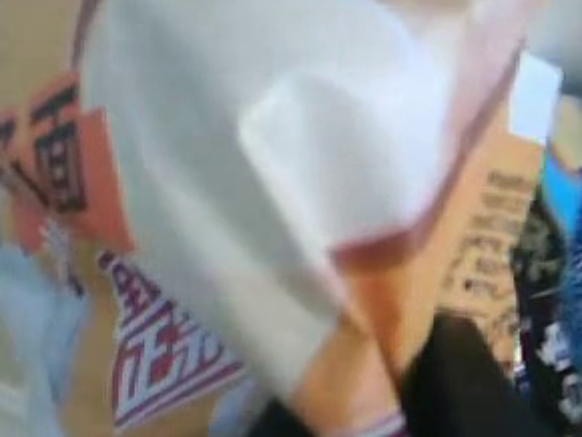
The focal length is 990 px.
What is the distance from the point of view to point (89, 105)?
0.106 meters

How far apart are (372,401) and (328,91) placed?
2.9cm

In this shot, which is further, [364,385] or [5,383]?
[5,383]

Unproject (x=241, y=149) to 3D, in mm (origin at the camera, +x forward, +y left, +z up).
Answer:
(92, 5, 6)

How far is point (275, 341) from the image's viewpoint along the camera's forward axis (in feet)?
0.314

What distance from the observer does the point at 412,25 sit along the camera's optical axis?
9.6cm

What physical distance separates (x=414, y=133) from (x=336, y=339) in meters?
0.021

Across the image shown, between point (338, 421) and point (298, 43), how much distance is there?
3.5 centimetres

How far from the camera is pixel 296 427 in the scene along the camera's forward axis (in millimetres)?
92

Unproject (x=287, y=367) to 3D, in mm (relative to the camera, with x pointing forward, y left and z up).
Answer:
(96, 0, -14)

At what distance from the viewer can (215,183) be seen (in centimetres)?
9.5

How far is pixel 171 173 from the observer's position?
98mm

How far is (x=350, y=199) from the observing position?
0.308 feet

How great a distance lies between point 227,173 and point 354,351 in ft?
0.068

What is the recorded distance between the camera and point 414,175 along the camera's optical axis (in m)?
0.095

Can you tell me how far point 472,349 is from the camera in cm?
10.5

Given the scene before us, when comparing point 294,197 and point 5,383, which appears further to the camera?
point 5,383

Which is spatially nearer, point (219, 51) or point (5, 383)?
point (219, 51)

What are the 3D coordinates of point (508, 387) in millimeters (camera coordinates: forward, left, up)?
(98, -22, -17)

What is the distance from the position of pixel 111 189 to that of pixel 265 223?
19 millimetres
